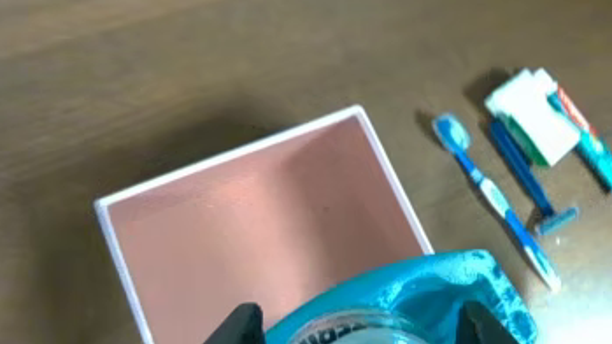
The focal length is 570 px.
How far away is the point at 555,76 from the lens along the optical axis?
575 millimetres

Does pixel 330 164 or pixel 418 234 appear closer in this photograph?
pixel 418 234

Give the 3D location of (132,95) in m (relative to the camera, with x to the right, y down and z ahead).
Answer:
(-0.143, -0.064, 0.487)

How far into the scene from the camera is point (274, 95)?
511 millimetres

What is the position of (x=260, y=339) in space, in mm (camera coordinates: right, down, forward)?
(-7, 26, 91)

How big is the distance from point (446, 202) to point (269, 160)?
0.169m

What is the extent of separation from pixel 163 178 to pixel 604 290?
41.0 centimetres

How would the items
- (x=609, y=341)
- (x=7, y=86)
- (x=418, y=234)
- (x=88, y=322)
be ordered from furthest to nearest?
(x=609, y=341) > (x=7, y=86) > (x=88, y=322) > (x=418, y=234)

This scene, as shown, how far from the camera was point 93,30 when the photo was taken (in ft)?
1.630

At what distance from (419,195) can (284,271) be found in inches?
5.45

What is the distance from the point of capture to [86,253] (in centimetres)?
44.7

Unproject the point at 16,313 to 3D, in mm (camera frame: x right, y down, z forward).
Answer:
(-201, 98, 429)

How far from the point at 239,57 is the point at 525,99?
27.0cm

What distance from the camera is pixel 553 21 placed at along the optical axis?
1.953 feet

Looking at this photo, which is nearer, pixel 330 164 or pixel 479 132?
pixel 330 164

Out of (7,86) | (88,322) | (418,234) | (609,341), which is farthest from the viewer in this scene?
(609,341)

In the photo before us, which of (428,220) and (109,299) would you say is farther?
(428,220)

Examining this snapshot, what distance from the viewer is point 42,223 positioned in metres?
0.448

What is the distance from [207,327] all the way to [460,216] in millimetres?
235

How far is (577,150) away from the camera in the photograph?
1.818ft

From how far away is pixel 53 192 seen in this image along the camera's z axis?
0.455m

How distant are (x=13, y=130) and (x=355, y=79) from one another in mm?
285

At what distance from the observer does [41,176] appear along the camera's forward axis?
0.457m
